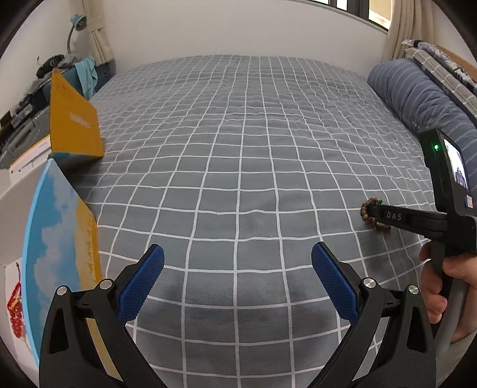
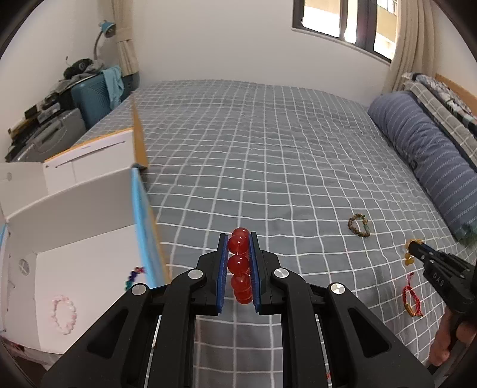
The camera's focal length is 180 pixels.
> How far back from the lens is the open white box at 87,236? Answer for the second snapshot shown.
25.2 centimeters.
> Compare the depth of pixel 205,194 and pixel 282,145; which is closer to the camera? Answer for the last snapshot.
Pixel 205,194.
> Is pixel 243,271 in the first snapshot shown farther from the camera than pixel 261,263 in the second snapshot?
Yes.
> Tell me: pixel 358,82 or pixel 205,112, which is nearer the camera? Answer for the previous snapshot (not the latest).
Pixel 205,112.
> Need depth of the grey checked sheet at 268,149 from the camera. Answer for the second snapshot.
50.8 centimeters.
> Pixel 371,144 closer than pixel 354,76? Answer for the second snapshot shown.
Yes.
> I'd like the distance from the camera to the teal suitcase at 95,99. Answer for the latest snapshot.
63.1 centimeters.
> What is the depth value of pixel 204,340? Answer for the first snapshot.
12.4 centimeters.
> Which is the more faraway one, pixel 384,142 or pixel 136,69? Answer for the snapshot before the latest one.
Pixel 136,69.
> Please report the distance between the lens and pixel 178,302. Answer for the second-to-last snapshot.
14.6 centimeters.
